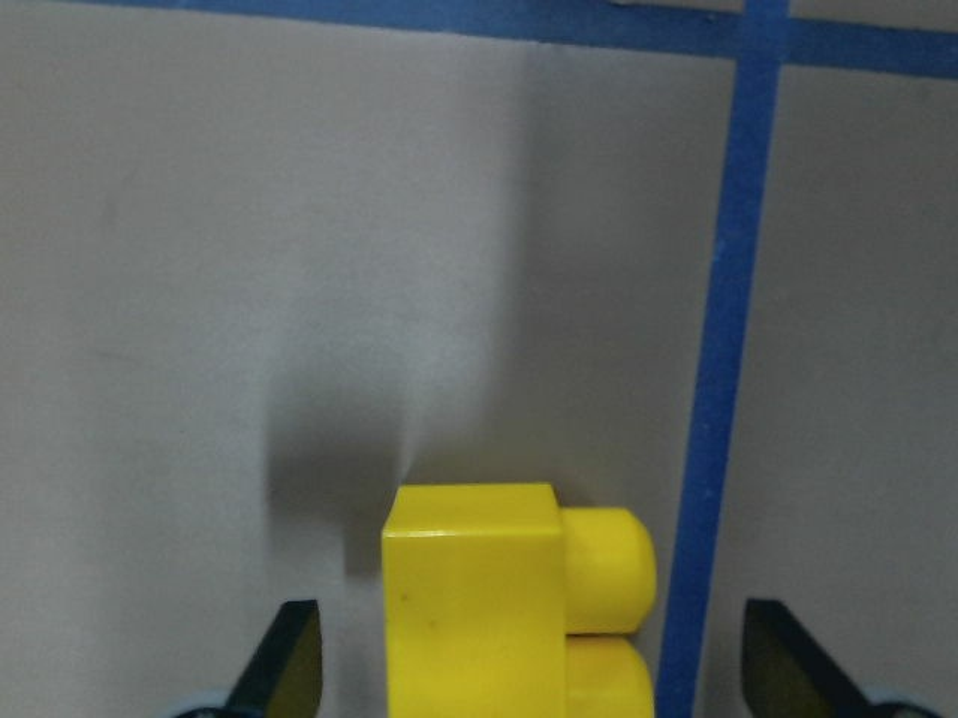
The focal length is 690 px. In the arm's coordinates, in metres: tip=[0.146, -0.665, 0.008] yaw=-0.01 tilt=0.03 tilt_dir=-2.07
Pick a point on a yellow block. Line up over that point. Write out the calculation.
Yellow block: pixel (494, 614)
Where the gripper would land: (536, 609)
Gap right in the picture ≈ -0.009 m
Gap up in the picture ≈ 0.009 m
Picture right, in the arm's axes = (cos(yaw), sin(yaw)) = (cos(-0.01), sin(-0.01)) = (1.000, -0.010)
Picture up, in the arm's axes = (-sin(yaw), cos(yaw)) = (0.010, 1.000)
Move = gap right · picture right + gap up · picture up = -0.009 · (1.000, -0.010) + 0.009 · (0.010, 1.000) = (-0.009, 0.009) m
New position = tip + move = (0.146, -0.665) + (-0.009, 0.009) = (0.137, -0.656) m
Distance to move = √((-0.009)² + 0.009²) = 0.013 m
Already lined up (within 0.02 m)? 0.013 < 0.02, so yes
